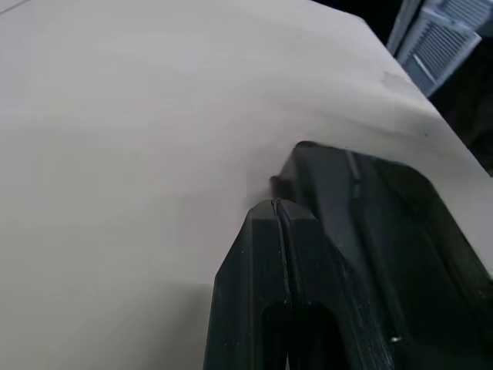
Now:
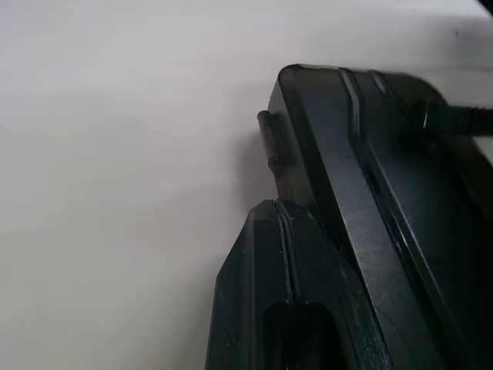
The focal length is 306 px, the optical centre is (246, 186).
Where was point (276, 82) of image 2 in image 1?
[291, 153]
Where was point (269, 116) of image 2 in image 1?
[280, 181]
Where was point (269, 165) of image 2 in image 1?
hidden
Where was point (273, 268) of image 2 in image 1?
on the gripper
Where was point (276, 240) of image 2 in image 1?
on the gripper
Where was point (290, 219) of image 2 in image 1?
on the gripper
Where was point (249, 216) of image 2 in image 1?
on the gripper
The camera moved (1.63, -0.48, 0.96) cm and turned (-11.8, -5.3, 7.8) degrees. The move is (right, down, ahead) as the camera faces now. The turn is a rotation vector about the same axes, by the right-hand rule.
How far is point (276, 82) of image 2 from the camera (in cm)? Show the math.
Same point in image 1: (291, 153)
Lens distortion: small
Corrected for the turn = (291, 153) rotated by (11.8, 5.3, -7.8) degrees = (314, 77)
Shift in x = 314 − 276 = 38 px
Pixels from centre = 314 − 246 = 68 px
Depth = (focal length × move right − pixels from centre × move ahead) ÷ shift = (306 × 1.63 − 68 × 0.96) ÷ 38 = (498.78 − 65.28) ÷ 38 = 433.5 ÷ 38 = 11.4 cm
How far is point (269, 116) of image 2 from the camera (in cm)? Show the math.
Same point in image 1: (280, 181)
Lens distortion: small
Corrected for the turn = (280, 181) rotated by (11.8, 5.3, -7.8) degrees = (305, 110)
Shift in x = 305 − 269 = 36 px
Pixels from centre = 305 − 246 = 59 px
Depth = (focal length × move right − pixels from centre × move ahead) ÷ shift = (306 × 1.63 − 59 × 0.96) ÷ 36 = (498.78 − 56.64) ÷ 36 = 442.14 ÷ 36 = 12.3 cm
